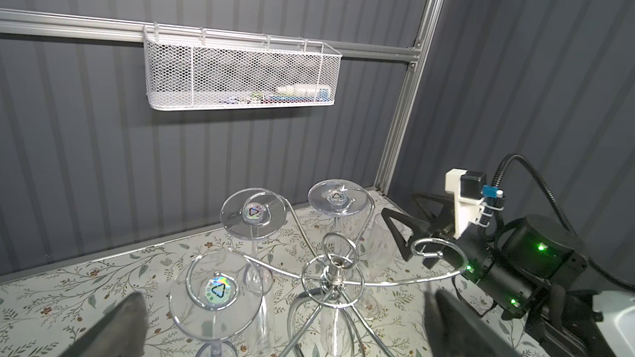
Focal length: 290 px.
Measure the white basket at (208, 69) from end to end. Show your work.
Actual size: about 39.9 cm
Edge pixels: (145, 65), (336, 83)
Apparent size = sqrt((336 - 145)^2 + (83 - 65)^2) = 192 px
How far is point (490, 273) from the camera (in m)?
0.40
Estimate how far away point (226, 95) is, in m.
0.54
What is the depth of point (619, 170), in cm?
55.5
